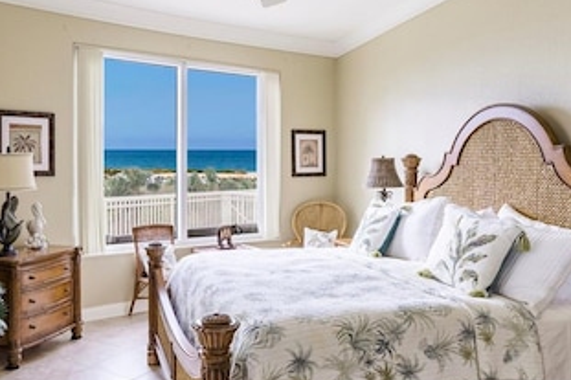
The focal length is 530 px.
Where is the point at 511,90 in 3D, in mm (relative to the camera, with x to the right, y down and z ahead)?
(1505, -670, 3631)

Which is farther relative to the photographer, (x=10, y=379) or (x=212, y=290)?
(x=10, y=379)

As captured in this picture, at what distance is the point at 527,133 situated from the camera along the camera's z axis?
11.2ft

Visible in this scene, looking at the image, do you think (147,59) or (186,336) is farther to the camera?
(147,59)

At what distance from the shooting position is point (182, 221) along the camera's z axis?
5.37 m

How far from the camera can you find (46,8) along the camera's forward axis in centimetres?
434

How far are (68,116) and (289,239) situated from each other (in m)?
2.67

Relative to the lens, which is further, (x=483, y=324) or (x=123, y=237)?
(x=123, y=237)

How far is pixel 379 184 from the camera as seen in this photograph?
15.1 ft

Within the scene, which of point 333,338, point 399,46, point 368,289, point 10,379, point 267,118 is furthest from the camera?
point 267,118

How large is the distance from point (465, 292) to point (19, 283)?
2.96m

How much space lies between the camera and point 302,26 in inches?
212

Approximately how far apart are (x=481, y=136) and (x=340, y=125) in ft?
7.78

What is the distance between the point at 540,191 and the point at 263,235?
10.1ft

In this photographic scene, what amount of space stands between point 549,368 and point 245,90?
424 cm

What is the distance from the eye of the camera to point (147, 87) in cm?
532

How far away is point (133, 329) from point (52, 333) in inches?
28.8

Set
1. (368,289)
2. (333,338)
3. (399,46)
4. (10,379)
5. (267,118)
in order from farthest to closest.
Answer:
(267,118), (399,46), (10,379), (368,289), (333,338)

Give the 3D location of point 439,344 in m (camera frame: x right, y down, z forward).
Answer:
(0.66, 0.66, 2.34)

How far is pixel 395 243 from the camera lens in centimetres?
384

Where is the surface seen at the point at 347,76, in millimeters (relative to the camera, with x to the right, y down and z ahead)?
(674, -1264, 5845)

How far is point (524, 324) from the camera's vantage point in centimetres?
251

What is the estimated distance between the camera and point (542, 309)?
2.60 metres
